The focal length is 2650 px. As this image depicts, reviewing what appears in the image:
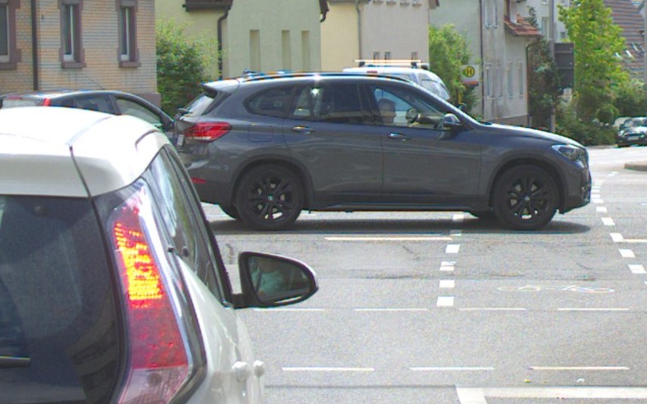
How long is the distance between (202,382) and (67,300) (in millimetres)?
315

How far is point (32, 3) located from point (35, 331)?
5792cm

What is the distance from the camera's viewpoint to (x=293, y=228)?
27101 millimetres

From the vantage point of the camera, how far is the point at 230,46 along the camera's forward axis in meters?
75.0

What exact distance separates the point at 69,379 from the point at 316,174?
2198 centimetres

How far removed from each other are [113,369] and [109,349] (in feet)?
0.13

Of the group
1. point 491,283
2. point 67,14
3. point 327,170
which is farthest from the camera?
point 67,14

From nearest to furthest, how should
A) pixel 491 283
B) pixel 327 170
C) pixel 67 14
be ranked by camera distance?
pixel 491 283
pixel 327 170
pixel 67 14

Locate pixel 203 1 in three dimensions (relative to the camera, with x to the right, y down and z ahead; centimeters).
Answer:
(-342, -569, 7516)

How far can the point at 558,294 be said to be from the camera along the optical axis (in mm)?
19925

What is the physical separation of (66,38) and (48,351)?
5754 cm

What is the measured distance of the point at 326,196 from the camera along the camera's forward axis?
26.8m

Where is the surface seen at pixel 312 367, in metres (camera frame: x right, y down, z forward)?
(-0.06, 0.90, 14.49)

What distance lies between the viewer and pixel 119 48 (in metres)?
65.3

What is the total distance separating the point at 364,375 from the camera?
14177 millimetres

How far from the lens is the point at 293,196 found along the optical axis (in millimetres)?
26824

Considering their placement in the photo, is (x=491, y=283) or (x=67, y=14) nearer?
(x=491, y=283)

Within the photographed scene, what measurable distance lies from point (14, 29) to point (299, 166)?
36875 millimetres

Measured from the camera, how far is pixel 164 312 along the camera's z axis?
5.08 m

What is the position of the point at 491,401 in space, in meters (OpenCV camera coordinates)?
(0.83, 0.98, 13.07)

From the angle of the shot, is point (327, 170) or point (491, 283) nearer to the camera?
point (491, 283)

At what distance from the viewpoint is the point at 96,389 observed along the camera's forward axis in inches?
194
